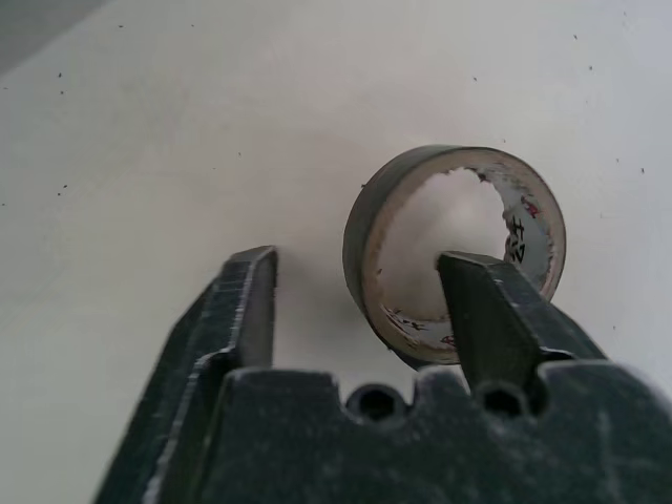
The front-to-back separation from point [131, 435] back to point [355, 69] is 2.5 inches.
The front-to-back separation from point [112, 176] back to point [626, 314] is 0.8 inches.
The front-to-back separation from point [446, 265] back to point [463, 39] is 0.8 inches.
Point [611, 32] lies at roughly 5.5 inches from the camera.
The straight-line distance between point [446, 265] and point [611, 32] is 4.2 inches.
